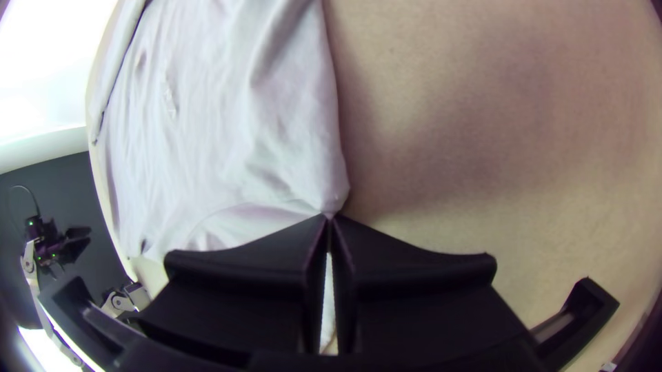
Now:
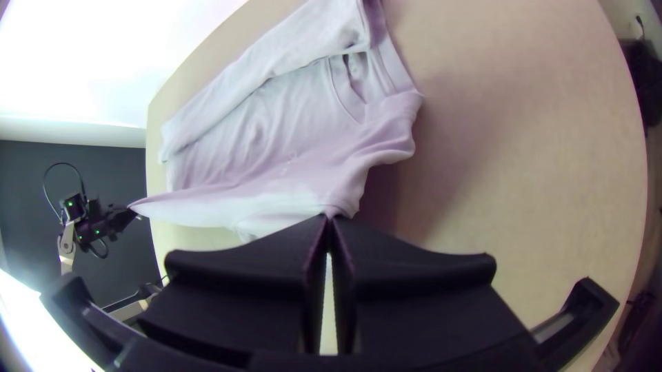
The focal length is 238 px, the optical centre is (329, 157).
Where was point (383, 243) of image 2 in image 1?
on the gripper
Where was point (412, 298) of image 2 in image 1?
on the gripper
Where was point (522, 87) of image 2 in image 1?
out of view
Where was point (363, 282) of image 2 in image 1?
on the gripper
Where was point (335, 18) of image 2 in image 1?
out of view
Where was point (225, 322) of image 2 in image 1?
on the gripper
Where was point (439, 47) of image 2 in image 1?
out of view
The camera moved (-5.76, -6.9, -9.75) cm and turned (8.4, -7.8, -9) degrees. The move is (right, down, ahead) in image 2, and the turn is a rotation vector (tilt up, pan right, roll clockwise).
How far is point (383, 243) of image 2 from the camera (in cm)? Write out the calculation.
In image 1: it moves with the camera, so can't triangulate
Estimated depth: about 6.3 cm
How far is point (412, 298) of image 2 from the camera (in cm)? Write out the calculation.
In image 1: it moves with the camera, so can't triangulate
Estimated depth: about 3.8 cm
